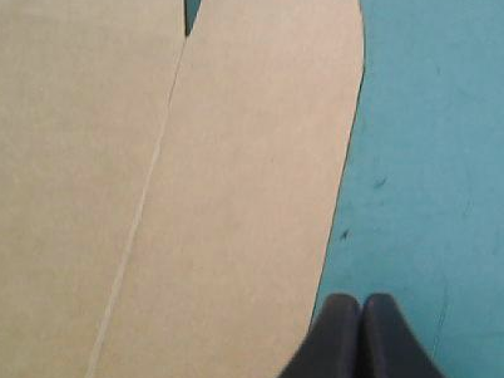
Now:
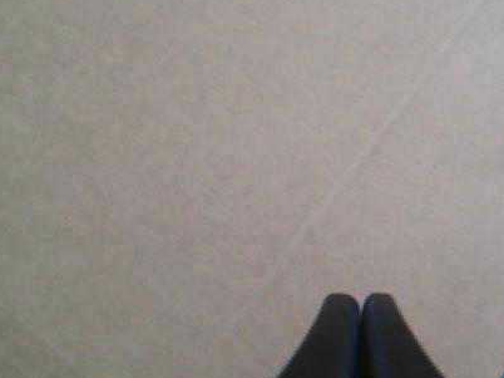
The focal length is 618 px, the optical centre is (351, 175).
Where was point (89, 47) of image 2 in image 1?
out of view
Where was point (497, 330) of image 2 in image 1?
out of view
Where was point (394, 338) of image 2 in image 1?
on the gripper
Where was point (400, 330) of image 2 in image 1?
on the gripper
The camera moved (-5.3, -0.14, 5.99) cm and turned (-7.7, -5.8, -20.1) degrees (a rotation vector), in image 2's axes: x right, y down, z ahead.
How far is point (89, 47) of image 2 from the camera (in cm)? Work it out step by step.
In image 1: out of view, so can't triangulate
Depth: about 28.3 cm
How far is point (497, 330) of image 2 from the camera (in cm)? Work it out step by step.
In image 1: out of view, so can't triangulate
Depth: about 24.7 cm
